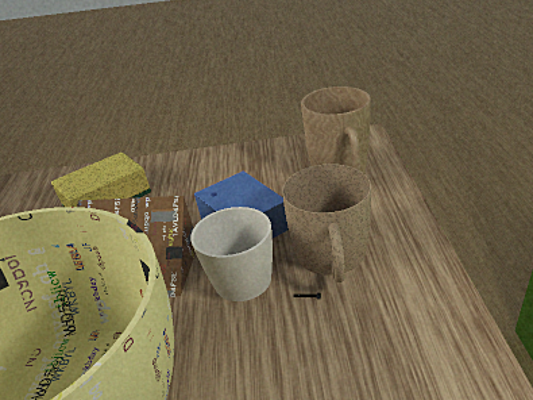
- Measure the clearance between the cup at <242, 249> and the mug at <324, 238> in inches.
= 0.8
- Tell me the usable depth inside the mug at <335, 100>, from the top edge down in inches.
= 4.2
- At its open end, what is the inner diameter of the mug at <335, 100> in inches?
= 3.0
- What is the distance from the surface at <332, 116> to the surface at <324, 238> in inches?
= 6.4
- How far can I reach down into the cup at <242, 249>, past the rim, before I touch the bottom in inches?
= 2.5
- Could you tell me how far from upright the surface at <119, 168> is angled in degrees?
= 89
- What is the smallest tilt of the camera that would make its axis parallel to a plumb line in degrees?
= 56
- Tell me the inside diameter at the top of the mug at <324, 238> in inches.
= 3.4
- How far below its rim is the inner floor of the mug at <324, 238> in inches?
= 3.1
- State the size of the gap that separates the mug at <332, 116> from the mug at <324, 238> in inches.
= 1.8
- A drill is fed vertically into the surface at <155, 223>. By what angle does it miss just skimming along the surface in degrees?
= 50
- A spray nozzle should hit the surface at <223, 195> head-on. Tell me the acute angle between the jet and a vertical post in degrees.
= 1
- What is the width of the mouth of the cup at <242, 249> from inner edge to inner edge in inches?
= 2.9
